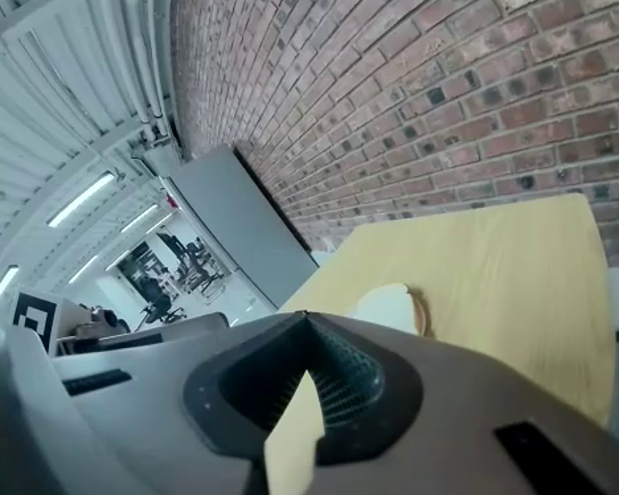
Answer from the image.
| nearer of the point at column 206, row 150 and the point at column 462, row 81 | The point at column 462, row 81. |
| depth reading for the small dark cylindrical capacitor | No small dark cylindrical capacitor in view. |
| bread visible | 1. |
